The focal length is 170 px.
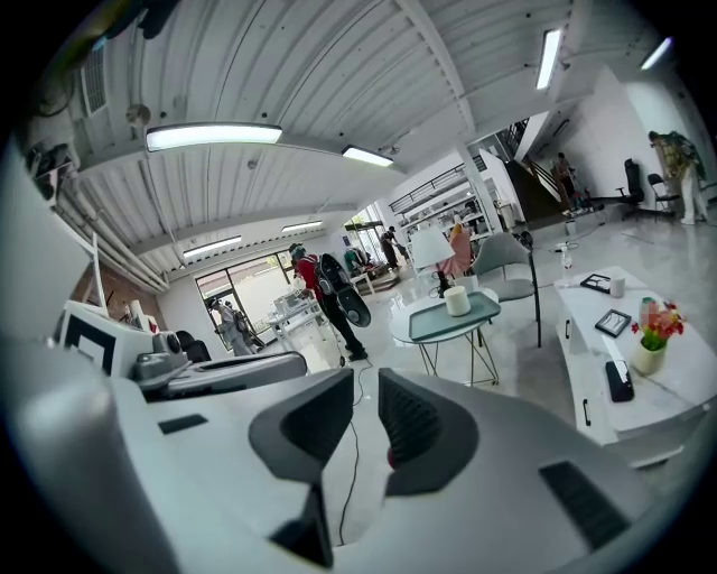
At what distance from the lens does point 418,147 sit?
2948mm

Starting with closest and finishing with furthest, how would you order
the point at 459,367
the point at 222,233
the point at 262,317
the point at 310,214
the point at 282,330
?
the point at 459,367 < the point at 282,330 < the point at 222,233 < the point at 310,214 < the point at 262,317

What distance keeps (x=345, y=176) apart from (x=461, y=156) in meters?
2.546

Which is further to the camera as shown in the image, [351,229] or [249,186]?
[351,229]

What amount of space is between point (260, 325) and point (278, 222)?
2.956 meters

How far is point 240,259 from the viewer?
4.248m

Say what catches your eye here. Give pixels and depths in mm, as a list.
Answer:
- cup [457,299]: 560 mm

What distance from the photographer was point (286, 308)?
2045 millimetres

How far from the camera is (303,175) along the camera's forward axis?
8.514 ft

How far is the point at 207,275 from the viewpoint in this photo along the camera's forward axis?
3.697 meters

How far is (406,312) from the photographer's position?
86.9 centimetres

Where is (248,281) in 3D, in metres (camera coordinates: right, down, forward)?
(-3.348, -0.134, 4.386)

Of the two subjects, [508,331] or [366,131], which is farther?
[366,131]

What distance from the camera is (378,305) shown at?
3731 millimetres

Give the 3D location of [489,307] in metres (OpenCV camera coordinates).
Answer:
(0.446, 0.075, 0.519)

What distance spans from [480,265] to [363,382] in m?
1.500

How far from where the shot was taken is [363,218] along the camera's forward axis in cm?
494.5

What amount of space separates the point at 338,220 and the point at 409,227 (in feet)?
6.873
